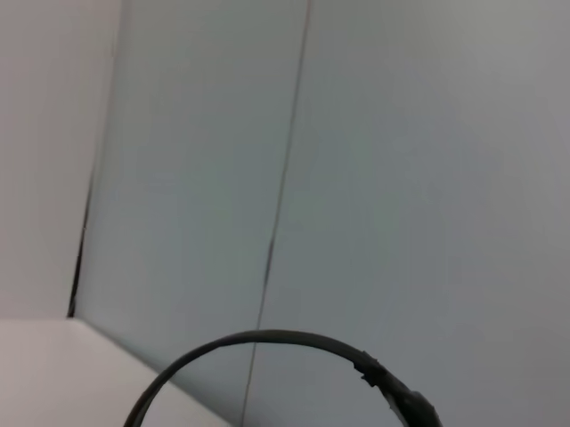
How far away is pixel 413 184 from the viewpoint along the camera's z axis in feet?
1.485

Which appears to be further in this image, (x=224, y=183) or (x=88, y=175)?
(x=88, y=175)

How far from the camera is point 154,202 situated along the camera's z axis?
0.706 metres

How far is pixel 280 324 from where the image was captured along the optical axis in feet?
1.805

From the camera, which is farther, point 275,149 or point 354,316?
point 275,149

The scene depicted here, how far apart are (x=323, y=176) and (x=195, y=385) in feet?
0.975

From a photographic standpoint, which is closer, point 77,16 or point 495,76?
point 495,76

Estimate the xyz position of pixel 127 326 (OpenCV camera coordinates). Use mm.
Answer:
(-219, 151, 728)

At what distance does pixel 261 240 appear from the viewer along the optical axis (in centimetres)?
57.5

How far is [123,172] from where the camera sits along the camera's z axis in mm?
759

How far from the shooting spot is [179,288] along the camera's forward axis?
26.05 inches

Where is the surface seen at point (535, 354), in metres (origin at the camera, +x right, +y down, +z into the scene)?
(0.169, 0.097, 0.376)

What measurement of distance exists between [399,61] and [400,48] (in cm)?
1.2

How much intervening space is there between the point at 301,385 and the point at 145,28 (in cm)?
51.4

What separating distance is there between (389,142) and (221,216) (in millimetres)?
231

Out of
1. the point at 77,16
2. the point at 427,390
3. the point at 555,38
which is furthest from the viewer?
the point at 77,16

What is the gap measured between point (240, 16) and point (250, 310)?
0.329 meters

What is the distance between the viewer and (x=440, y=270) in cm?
43.1

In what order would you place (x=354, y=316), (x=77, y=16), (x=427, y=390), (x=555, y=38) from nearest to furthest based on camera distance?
1. (x=555, y=38)
2. (x=427, y=390)
3. (x=354, y=316)
4. (x=77, y=16)

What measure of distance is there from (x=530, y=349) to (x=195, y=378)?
38.8cm

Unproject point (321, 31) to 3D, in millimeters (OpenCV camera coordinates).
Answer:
(30, -180, 533)

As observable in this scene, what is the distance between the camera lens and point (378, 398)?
46.5 centimetres

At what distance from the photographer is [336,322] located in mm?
500
